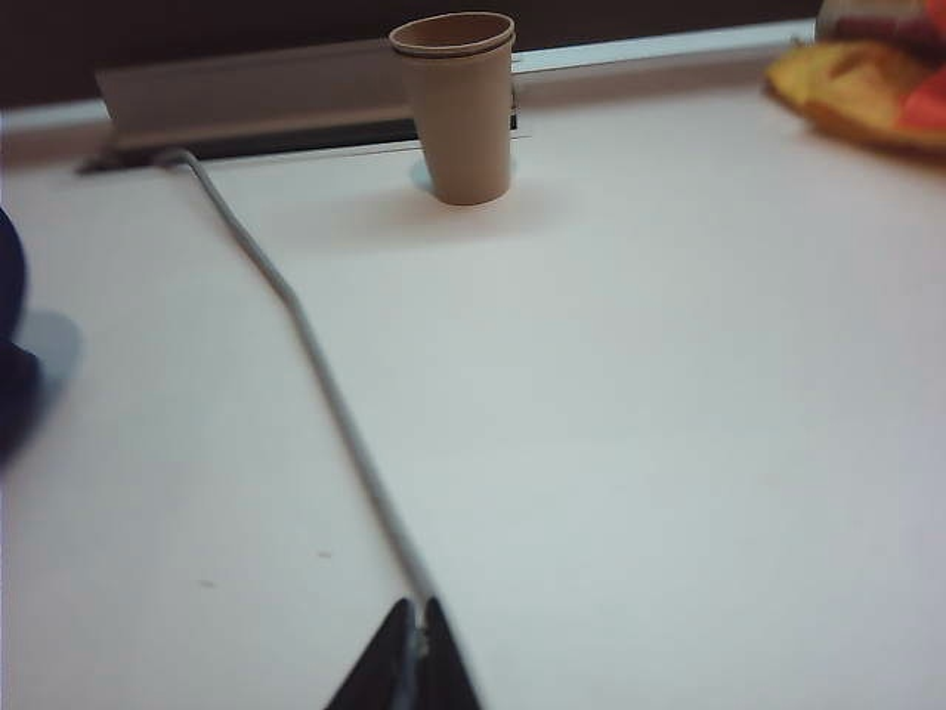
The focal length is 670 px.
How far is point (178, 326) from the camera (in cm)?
37.0
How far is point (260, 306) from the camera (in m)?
0.375
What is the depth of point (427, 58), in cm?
37.7
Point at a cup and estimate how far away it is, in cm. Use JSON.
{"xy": [454, 55], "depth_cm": 37.3}
